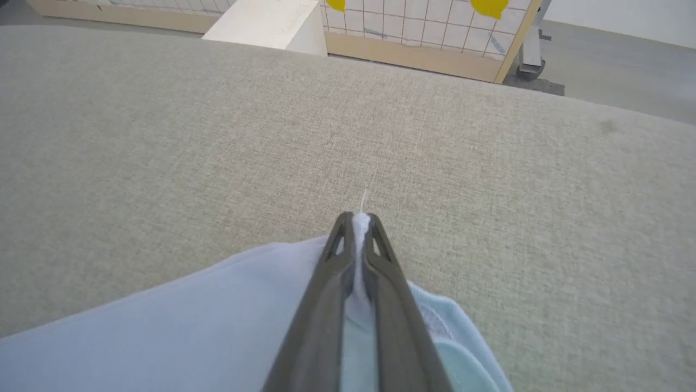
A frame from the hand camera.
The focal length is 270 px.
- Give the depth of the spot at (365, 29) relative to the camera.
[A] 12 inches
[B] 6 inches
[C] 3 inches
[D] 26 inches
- D
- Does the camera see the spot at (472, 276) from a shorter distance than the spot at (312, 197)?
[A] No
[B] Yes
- B
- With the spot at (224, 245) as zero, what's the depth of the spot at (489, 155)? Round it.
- 1 inch
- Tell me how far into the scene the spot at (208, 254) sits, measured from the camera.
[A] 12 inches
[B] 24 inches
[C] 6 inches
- C
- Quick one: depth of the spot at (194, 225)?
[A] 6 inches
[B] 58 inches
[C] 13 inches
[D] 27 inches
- A
